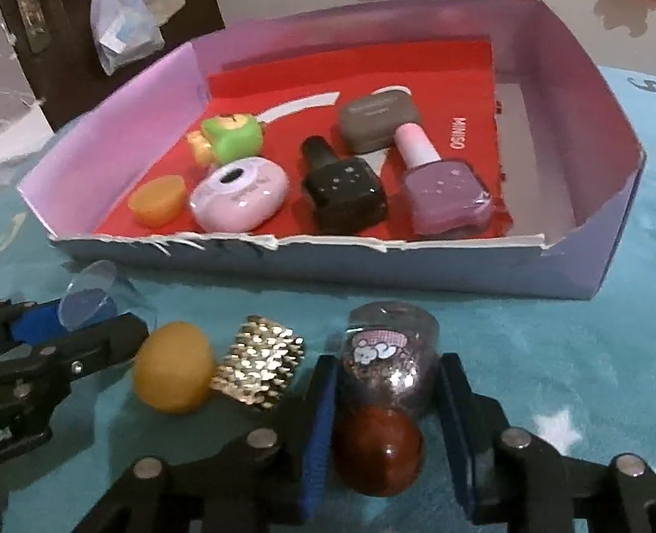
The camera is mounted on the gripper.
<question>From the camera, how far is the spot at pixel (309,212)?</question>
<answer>It's 19.8 cm away.</answer>
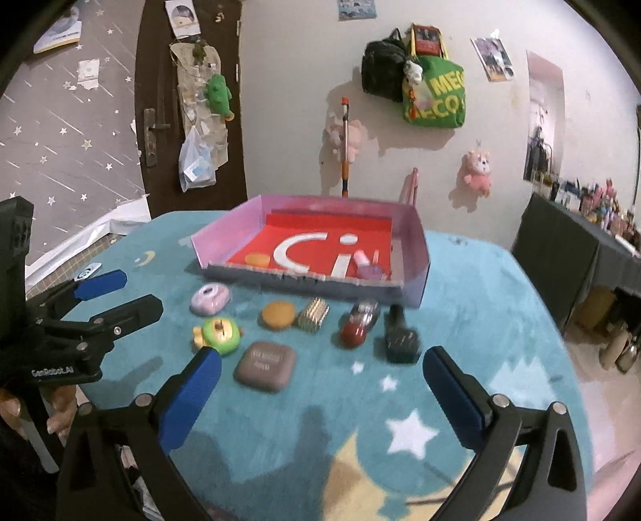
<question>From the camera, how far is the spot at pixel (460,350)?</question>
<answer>It's 22.4 cm away.</answer>
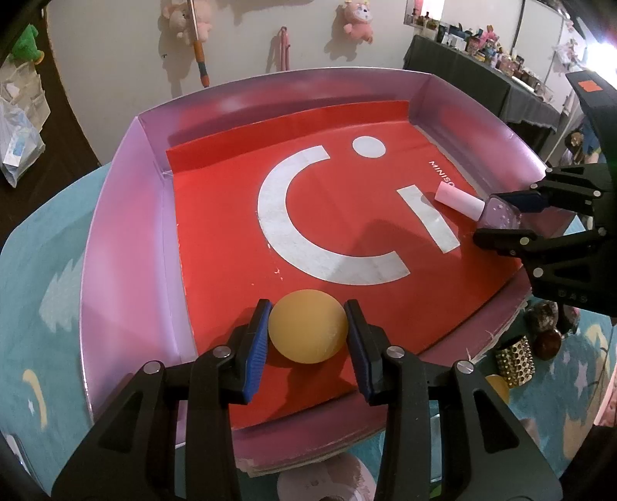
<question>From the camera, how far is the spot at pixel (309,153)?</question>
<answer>It's 19.8 cm away.</answer>
